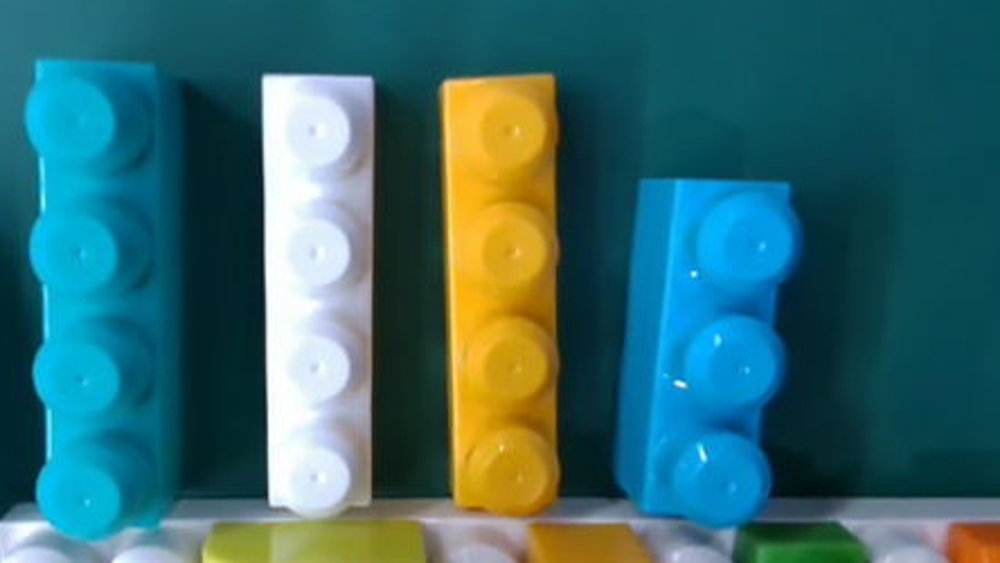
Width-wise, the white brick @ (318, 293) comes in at 1.2 in.
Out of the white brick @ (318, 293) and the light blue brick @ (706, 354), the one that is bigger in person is the white brick.
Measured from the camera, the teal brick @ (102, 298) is 10.4 in away.
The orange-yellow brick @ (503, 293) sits 11.2 in from the camera.
